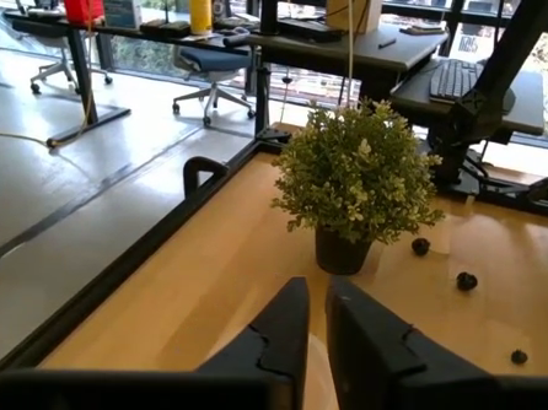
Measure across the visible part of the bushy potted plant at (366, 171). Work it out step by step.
Real size ≈ 15.3 cm
Edges: (303, 226), (412, 132)
Size in the image = √((412 − 303)² + (226 − 132)²) = 144 px
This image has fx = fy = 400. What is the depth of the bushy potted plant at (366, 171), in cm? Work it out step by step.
Distance from the camera = focal length × real size ÷ size in the image = 400 × 15.3 ÷ 144 = 42.5 cm
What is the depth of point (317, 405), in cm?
36.9
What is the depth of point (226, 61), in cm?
288.2
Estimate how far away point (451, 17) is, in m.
2.74
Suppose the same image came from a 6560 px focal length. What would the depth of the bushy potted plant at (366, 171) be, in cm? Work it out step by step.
Distance from the camera = focal length × real size ÷ size in the image = 6560 × 15.3 ÷ 144 = 697.0 cm
